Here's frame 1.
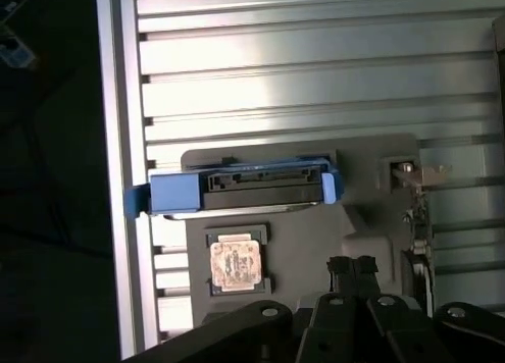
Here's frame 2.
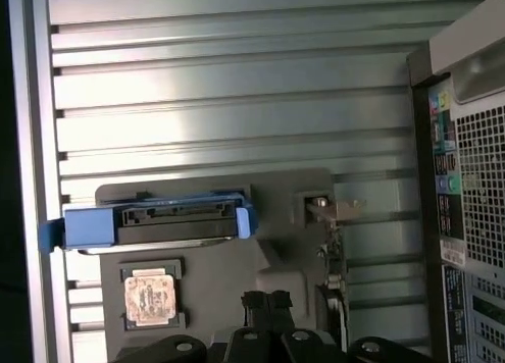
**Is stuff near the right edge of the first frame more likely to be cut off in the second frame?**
no

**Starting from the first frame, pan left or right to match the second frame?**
right

